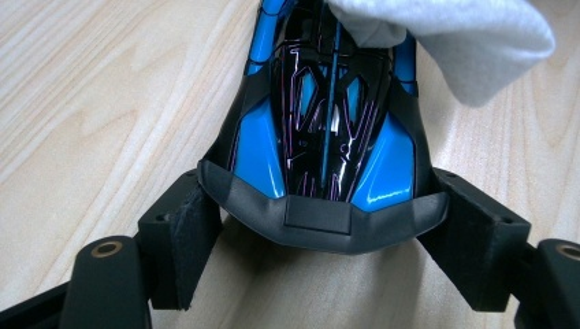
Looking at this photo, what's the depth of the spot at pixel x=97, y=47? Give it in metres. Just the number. 0.144
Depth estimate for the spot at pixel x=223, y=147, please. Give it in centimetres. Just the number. 7.9
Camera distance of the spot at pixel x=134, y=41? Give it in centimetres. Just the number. 14.5
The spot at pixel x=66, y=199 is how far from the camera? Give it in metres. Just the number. 0.113
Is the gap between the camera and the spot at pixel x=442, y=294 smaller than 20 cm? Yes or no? yes
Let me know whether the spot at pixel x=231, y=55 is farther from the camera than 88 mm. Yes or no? yes
